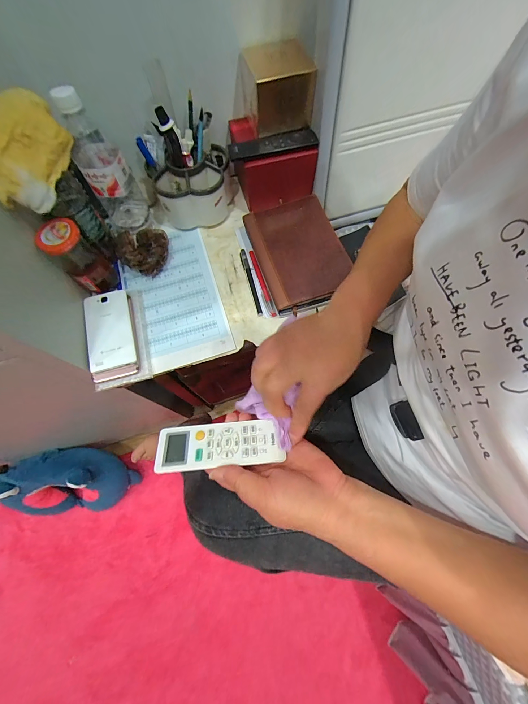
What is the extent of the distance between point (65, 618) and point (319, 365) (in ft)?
3.84

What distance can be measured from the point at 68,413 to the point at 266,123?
851 millimetres

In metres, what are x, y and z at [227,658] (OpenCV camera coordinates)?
(-0.101, 0.855, 0.767)

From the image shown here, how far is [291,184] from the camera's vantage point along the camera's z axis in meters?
0.52

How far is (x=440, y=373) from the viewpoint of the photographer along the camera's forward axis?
0.698 feet

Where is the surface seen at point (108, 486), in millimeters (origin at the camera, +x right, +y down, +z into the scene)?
(-465, 401, 819)

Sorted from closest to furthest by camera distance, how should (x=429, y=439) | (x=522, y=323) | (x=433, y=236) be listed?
(x=522, y=323) < (x=433, y=236) < (x=429, y=439)

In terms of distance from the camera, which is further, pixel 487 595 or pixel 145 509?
pixel 145 509

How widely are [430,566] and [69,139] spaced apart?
1.969ft

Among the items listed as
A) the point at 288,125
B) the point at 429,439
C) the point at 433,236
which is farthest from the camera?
the point at 288,125

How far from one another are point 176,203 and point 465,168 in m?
0.44

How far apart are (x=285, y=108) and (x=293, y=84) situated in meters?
0.03

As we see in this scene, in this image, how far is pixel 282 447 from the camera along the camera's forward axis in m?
0.28

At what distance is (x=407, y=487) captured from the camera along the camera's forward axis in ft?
1.02

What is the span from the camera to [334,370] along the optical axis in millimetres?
267

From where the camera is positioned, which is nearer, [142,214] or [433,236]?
[433,236]

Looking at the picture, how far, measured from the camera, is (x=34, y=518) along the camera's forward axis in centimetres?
89.6

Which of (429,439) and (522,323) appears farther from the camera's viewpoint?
(429,439)

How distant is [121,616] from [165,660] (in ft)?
0.58

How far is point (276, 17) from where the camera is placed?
0.44m

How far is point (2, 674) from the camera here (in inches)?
31.09

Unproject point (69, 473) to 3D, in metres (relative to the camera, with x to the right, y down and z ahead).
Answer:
(-0.522, 0.326, 0.736)

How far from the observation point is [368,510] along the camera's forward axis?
9.46 inches
